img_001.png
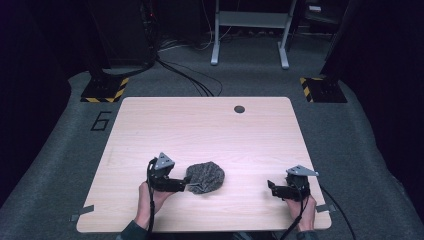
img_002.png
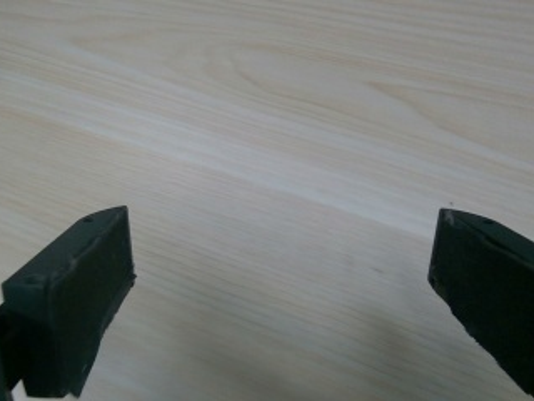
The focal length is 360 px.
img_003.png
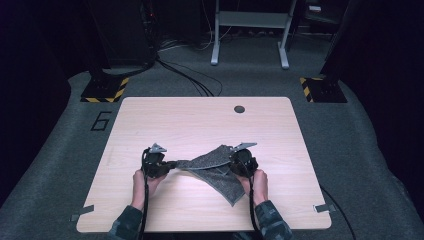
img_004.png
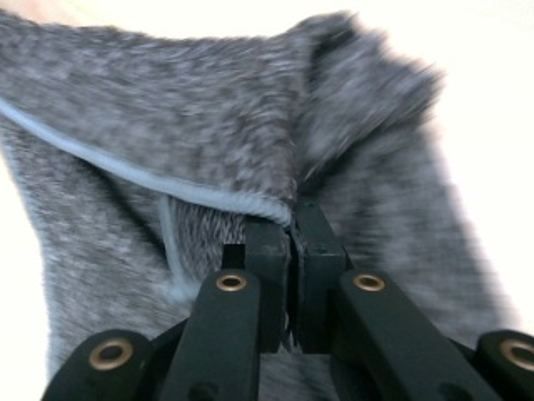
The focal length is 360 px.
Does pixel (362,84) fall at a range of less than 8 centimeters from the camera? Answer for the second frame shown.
No.
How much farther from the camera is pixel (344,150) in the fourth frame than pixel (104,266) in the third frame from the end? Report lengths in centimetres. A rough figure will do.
5 centimeters.
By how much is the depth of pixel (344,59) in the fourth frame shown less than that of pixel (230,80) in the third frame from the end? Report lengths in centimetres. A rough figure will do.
3 centimeters.
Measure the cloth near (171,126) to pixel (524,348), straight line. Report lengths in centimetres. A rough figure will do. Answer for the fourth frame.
10 centimeters.
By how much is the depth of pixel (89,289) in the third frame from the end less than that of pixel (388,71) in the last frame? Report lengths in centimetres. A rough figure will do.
7 centimeters.
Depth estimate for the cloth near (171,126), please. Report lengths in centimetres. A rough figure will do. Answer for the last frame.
11 centimeters.
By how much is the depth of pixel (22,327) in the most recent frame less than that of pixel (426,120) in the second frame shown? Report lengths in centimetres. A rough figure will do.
2 centimeters.
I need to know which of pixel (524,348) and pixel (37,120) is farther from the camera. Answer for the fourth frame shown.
Pixel (37,120).
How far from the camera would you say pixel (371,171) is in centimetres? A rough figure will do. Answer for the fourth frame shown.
13 centimeters.
